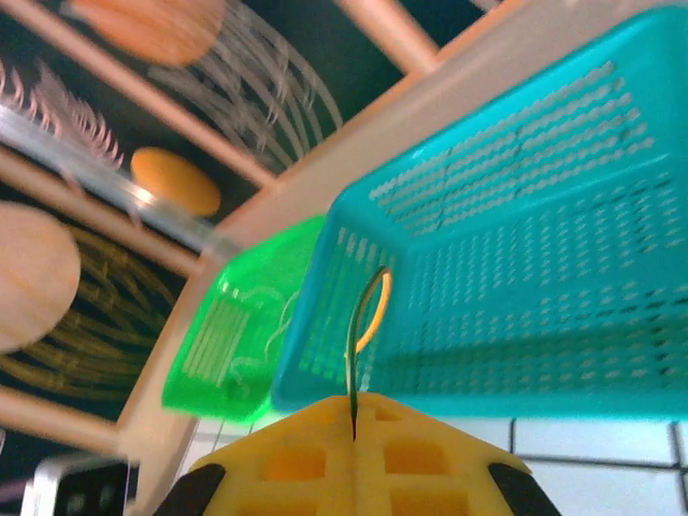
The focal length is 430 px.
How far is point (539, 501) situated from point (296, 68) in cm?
56.6

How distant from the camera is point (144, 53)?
1.883 feet

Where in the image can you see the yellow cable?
(368, 312)

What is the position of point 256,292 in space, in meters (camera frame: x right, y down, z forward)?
(-0.155, 0.054, 0.755)

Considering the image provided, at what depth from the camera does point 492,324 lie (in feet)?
1.212

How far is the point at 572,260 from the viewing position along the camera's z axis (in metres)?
0.340

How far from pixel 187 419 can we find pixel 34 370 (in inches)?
10.65

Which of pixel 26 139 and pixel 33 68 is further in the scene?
pixel 26 139

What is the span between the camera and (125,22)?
54.1 cm

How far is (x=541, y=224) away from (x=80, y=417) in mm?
762

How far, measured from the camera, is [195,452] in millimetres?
697

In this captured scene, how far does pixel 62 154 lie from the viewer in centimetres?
77.8

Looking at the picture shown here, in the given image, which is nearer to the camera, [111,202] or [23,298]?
[23,298]

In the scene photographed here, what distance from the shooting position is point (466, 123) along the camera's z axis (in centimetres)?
36.8

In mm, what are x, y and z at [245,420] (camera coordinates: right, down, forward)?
(-97, 157, 420)

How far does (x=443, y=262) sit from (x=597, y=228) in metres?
0.156

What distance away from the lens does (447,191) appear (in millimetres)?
431
